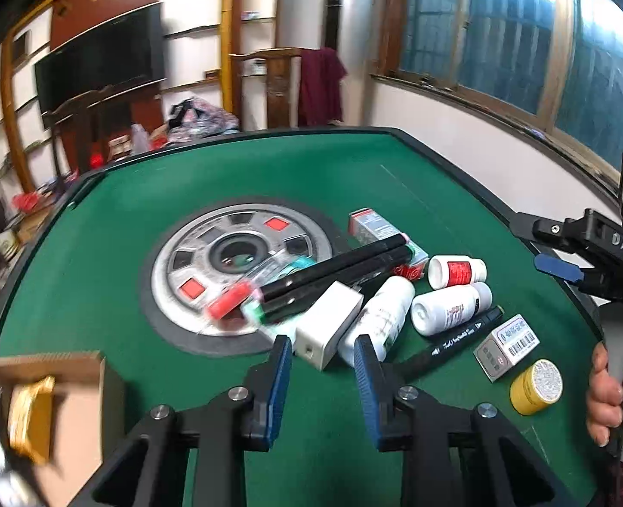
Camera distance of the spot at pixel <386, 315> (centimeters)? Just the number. 17.7
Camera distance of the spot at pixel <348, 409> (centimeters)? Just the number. 15.5
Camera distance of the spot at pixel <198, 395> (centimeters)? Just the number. 15.7
